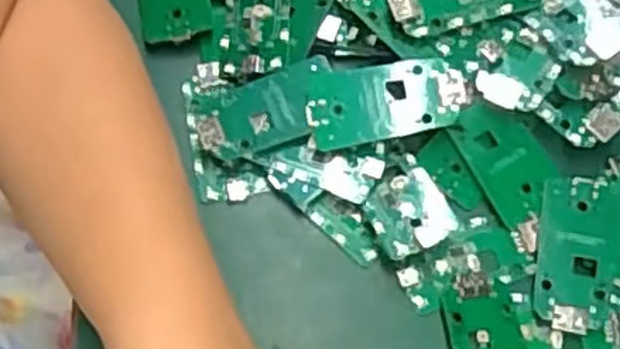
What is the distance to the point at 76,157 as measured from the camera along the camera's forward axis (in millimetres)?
287

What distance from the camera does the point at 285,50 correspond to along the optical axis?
1.207 ft

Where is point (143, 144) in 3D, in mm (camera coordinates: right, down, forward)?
(-58, -10, 292)

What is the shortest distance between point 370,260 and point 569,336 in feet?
0.27

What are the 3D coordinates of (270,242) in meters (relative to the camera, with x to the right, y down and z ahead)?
(-0.017, 0.029, 0.356)

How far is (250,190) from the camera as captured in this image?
1.183 ft

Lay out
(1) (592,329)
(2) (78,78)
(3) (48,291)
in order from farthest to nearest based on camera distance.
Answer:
(3) (48,291), (1) (592,329), (2) (78,78)

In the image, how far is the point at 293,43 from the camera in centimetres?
36.9

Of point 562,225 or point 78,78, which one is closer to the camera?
point 78,78

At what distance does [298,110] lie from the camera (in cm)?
35.6

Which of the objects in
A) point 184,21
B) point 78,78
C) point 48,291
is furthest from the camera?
point 48,291

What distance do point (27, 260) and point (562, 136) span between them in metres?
0.26

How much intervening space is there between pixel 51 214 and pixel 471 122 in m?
0.18

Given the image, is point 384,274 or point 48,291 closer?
point 384,274

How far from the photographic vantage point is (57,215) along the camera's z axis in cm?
28.9

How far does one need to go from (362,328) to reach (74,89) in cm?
14.9

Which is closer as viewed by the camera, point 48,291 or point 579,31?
point 579,31

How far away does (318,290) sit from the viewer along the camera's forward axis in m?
0.35

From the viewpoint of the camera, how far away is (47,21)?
11.81 inches

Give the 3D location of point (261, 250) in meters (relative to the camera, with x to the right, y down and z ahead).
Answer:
(-0.020, 0.032, 0.355)

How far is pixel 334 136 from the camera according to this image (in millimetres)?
351

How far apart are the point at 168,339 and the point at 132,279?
1.01 inches

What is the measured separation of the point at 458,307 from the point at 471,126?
0.252 ft
